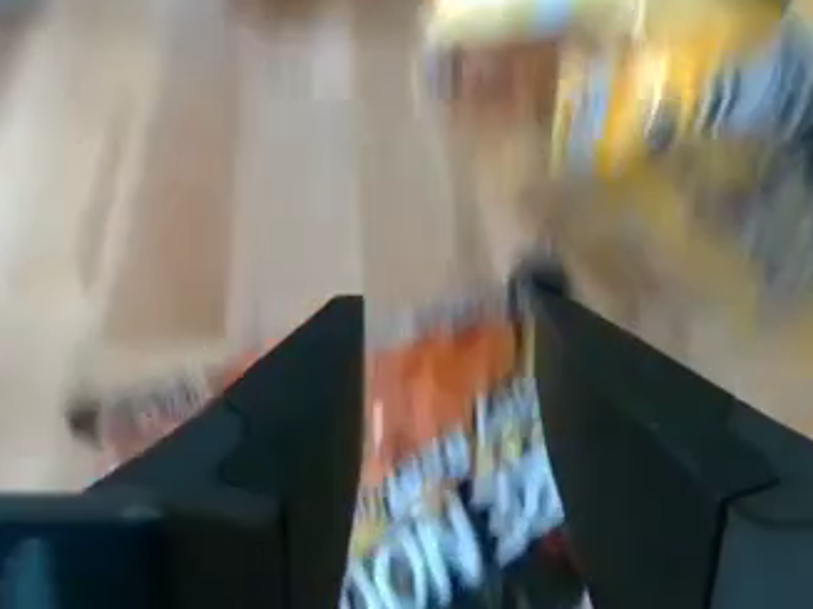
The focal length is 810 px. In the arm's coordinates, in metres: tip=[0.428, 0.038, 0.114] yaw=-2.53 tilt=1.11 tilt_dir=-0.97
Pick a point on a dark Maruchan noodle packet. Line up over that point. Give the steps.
Dark Maruchan noodle packet: at (463, 570)
Where the gripper would land: (422, 574)
Error right in the image ~ 0.008 m
Error up in the image ~ 0.001 m
Image right, in the arm's axes = (cos(yaw), sin(yaw)) = (cos(-2.53), sin(-2.53)) = (-0.819, -0.574)
Image up, in the arm's axes = (-sin(yaw), cos(yaw)) = (0.574, -0.819)
Move = error right * image right + error up * image up = 0.008 * (-0.819, -0.574) + 0.001 * (0.574, -0.819) = (-0.006, -0.005) m
Target = tip + move = (0.428, 0.038) + (-0.006, -0.005) = (0.422, 0.033) m
Distance to move = sqrt((-0.006)**2 + (-0.005)**2) = 0.008 m
Lined up already (within 0.02 m)? 0.008 < 0.02, so yes
